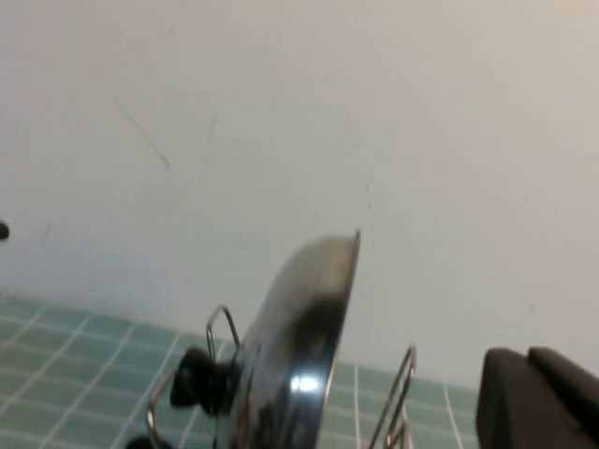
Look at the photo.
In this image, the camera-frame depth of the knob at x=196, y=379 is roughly 35 cm.
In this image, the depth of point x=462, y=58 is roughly 53 cm.
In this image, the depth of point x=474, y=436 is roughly 62 cm.
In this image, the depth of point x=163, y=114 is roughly 57 cm.
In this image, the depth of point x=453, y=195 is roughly 59 cm.
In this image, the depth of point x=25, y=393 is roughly 52 cm.
